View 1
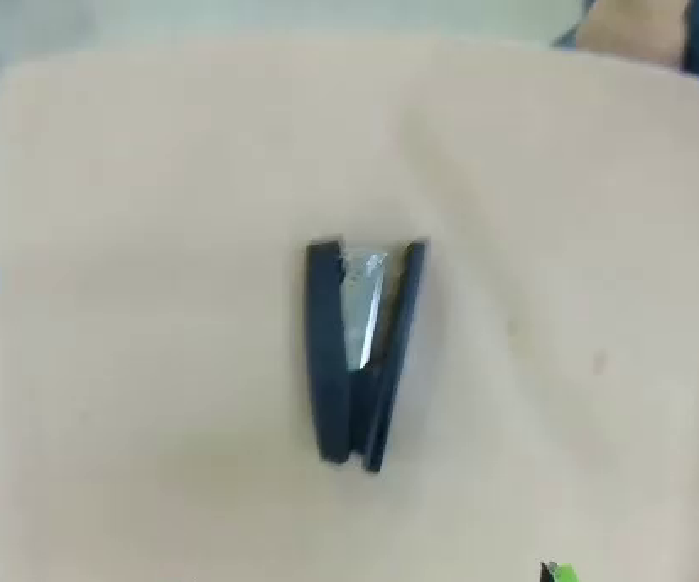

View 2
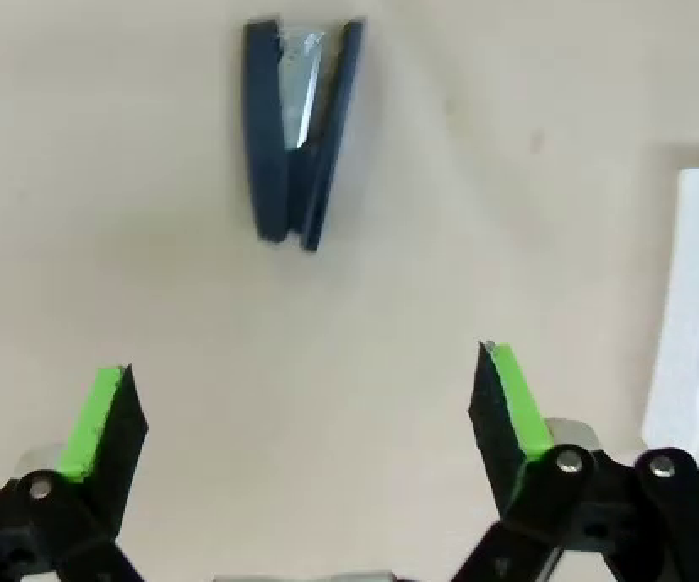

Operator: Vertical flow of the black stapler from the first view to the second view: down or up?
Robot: Up
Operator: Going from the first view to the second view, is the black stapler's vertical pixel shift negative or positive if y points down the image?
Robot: Negative
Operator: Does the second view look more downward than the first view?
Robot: Yes
